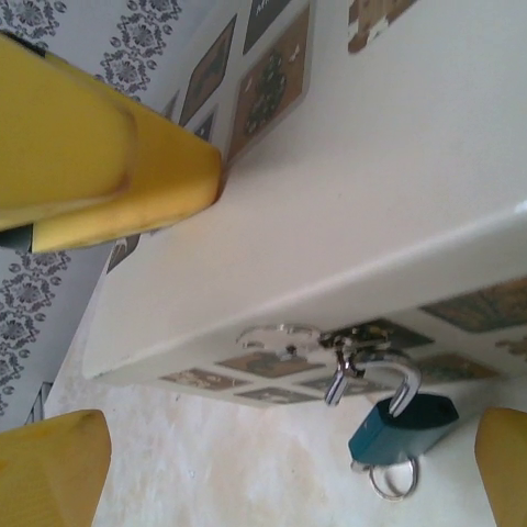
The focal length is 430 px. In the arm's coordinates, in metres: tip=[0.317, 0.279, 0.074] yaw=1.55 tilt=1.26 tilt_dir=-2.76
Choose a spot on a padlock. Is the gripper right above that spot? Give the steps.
Padlock: pixel (401, 428)
Going straight down, the gripper lands at: (459, 466)
Gap right in the picture ~ 0.001 m
Gap up in the picture ~ 0.006 m
Picture right, in the arm's axes = (cos(yaw), sin(yaw)) = (cos(1.55), sin(1.55)) = (0.021, 1.000)
Picture up, in the arm's axes = (-sin(yaw), cos(yaw)) = (-1.000, 0.021)
Move = gap right * picture right + gap up * picture up = 0.001 * (0.021, 1.000) + 0.006 * (-1.000, 0.021) = (-0.006, 0.001) m
Target = tip + move = (0.317, 0.279) + (-0.006, 0.001) = (0.311, 0.280) m
Distance to move = sqrt((-0.006)**2 + 0.001**2) = 0.006 m
Lined up (within 0.02 m)? 0.006 < 0.02, so yes
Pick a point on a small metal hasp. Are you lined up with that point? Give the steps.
Small metal hasp: pixel (344, 354)
Going straight down, the gripper lands at: (459, 466)
Gap right in the picture ~ 0.010 m (as if seen from straight overhead; perspective puts the point's pixel left of the landing spot)
Gap up in the picture ~ 0.016 m
Picture right, in the arm's axes = (cos(yaw), sin(yaw)) = (cos(1.55), sin(1.55)) = (0.021, 1.000)
Picture up, in the arm's axes = (-sin(yaw), cos(yaw)) = (-1.000, 0.021)
Move = gap right * picture right + gap up * picture up = 0.010 * (0.021, 1.000) + 0.016 * (-1.000, 0.021) = (-0.016, 0.010) m
Target = tip + move = (0.317, 0.279) + (-0.016, 0.010) = (0.301, 0.289) m
Distance to move = sqrt((-0.016)**2 + 0.010**2) = 0.019 m
Lined up (within 0.02 m)? 0.019 < 0.02, so yes
